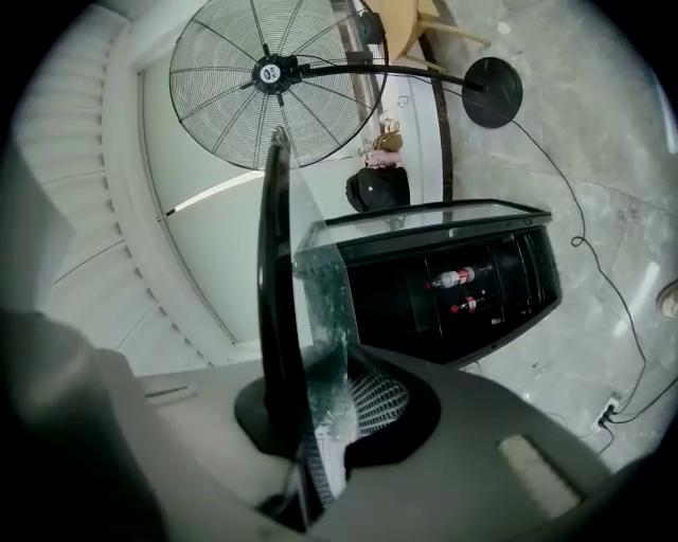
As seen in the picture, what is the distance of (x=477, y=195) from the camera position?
0.817 metres

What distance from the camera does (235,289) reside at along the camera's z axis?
1.449 metres

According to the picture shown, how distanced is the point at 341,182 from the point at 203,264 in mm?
1508

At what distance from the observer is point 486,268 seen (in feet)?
1.814

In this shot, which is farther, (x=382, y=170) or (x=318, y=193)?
(x=318, y=193)

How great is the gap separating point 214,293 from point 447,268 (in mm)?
2023

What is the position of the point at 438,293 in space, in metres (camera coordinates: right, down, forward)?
(0.399, 0.115, 0.593)

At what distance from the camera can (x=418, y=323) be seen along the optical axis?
2.051ft

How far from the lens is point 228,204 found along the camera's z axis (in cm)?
110.4

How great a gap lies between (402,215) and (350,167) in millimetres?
769

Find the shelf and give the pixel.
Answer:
(475,294)

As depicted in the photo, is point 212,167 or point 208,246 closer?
point 212,167

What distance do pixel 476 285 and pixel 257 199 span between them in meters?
1.498

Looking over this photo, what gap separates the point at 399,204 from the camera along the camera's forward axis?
1.023 metres

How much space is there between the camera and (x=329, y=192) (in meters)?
1.217

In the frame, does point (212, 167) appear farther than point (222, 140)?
Yes

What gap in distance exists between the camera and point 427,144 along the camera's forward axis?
0.845 meters

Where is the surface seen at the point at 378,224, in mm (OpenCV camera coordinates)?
(156, -169, 638)
